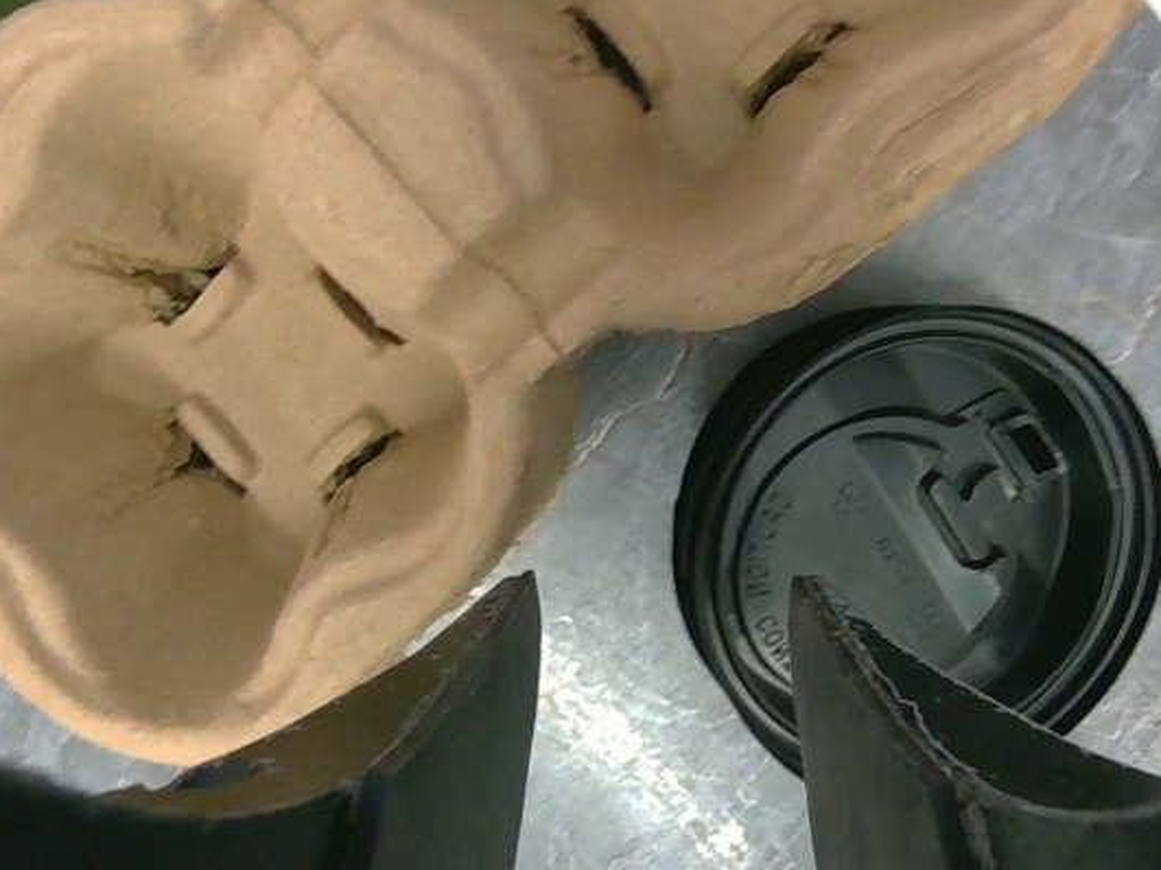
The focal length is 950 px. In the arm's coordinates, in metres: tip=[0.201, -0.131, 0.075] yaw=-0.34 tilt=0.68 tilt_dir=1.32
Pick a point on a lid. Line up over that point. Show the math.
Lid: pixel (925, 464)
Going straight down, the gripper lands at: (683, 522)
Error right in the picture ~ 0.049 m
Error up in the picture ~ 0.012 m
Picture right, in the arm's axes = (cos(yaw), sin(yaw)) = (cos(-0.34), sin(-0.34)) = (0.943, -0.333)
Picture up, in the arm's axes = (-sin(yaw), cos(yaw)) = (0.333, 0.943)
Move = error right * picture right + error up * picture up = 0.049 * (0.943, -0.333) + 0.012 * (0.333, 0.943) = (0.050, -0.005) m
Target = tip + move = (0.201, -0.131) + (0.050, -0.005) = (0.251, -0.136) m
Distance to move = sqrt(0.050**2 + (-0.005)**2) = 0.050 m
Lined up before moving (within 0.02 m)? 0.050 >= 0.02, so no
